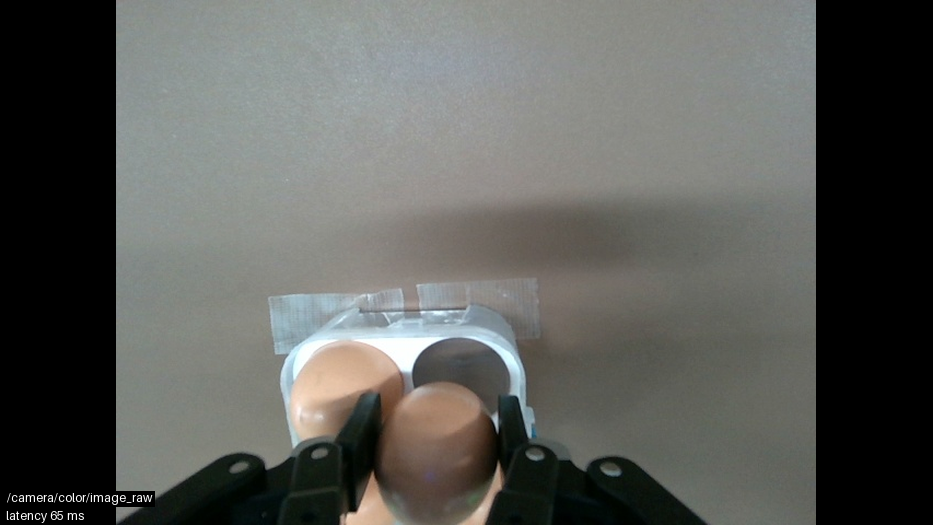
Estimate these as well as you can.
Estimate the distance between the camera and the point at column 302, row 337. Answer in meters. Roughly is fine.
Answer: It's about 0.21 meters away.
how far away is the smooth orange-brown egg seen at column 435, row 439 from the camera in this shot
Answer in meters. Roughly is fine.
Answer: Estimated at 0.13 meters.
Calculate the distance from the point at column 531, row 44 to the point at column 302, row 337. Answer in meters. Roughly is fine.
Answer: Approximately 0.17 meters.
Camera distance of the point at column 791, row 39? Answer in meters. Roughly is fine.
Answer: It's roughly 0.17 meters from the lens.
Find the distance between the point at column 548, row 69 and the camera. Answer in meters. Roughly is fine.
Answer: Approximately 0.18 meters.
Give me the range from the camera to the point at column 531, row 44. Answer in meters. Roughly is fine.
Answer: About 0.18 meters from the camera.
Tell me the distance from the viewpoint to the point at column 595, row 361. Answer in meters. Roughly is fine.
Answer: About 0.21 meters from the camera.
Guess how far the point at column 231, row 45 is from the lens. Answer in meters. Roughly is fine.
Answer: Roughly 0.18 meters.
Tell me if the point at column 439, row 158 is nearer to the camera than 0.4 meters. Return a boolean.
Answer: true
